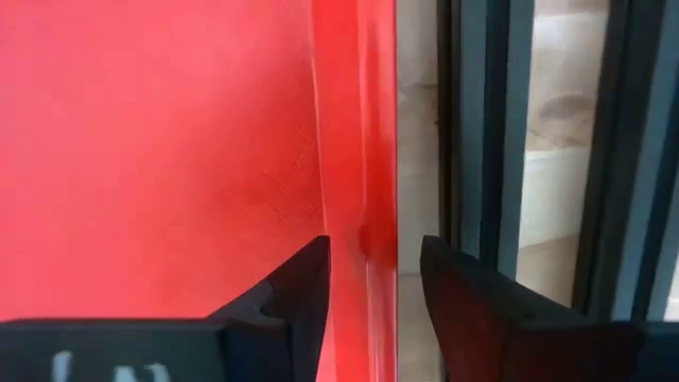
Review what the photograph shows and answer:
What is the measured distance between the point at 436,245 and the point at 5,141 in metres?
0.13

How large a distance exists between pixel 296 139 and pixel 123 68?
54 millimetres

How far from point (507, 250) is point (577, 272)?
3.6 cm

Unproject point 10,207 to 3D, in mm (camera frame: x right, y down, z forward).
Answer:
(-106, 5, 109)

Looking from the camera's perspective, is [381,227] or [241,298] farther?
[381,227]

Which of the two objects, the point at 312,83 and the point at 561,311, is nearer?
the point at 561,311

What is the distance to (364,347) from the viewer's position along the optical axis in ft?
0.43

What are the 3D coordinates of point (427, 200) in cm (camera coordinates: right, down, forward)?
(2.9, 0.2, 11.5)

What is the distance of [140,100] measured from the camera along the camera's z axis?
0.10 m

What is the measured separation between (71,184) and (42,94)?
27 mm

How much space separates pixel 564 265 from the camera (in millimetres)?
125

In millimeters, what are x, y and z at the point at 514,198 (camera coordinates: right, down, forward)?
(56, 2, 111)

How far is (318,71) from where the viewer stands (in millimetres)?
101

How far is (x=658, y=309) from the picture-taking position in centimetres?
12.6

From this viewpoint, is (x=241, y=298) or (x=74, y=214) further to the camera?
(x=74, y=214)

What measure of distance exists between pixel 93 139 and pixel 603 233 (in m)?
0.17

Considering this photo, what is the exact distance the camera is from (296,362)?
6.1 centimetres

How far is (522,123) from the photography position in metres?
0.10

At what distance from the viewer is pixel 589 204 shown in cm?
11.9

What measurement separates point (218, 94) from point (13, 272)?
94 millimetres

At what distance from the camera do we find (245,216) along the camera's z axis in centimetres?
11.3
